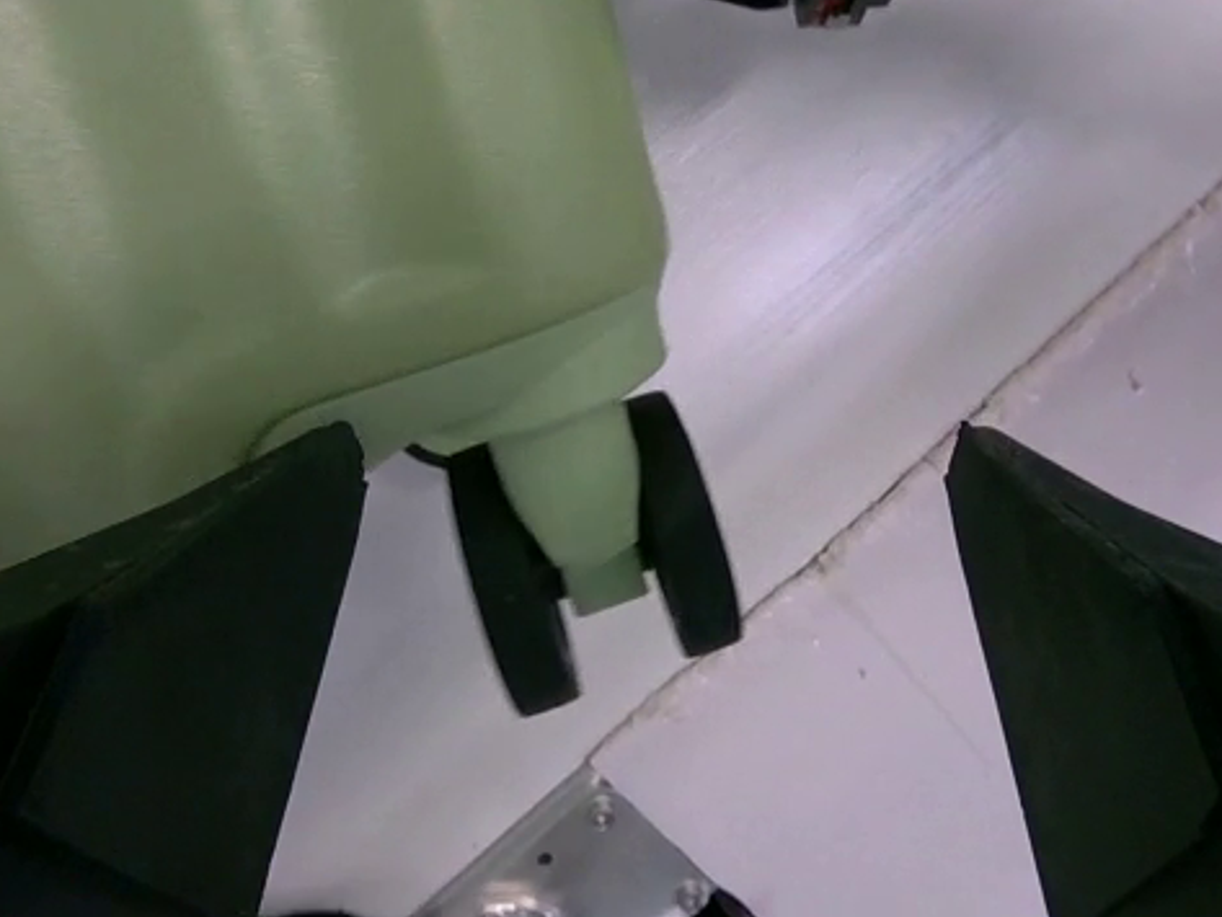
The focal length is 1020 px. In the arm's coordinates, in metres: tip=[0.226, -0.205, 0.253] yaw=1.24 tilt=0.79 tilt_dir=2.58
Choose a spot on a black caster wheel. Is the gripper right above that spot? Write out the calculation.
Black caster wheel: pixel (680, 546)
Spot straight below the gripper: (633, 418)
Offset right in the image ≈ 0.009 m
Offset up in the image ≈ -0.023 m
Image right, in the arm's axes = (cos(yaw), sin(yaw)) = (cos(1.24), sin(1.24)) = (0.325, 0.946)
Image up, in the arm's axes = (-sin(yaw), cos(yaw)) = (-0.946, 0.325)
Move = offset right × image right + offset up × image up = 0.009 × (0.325, 0.946) + (-0.023) × (-0.946, 0.325) = (0.025, 0.001) m
Goal = tip + move = (0.226, -0.205) + (0.025, 0.001) = (0.251, -0.204) m
Distance to move = √(0.025² + 0.001²) = 0.025 m
Lined up (within 0.02 m)? 0.025 ≥ 0.02, so no
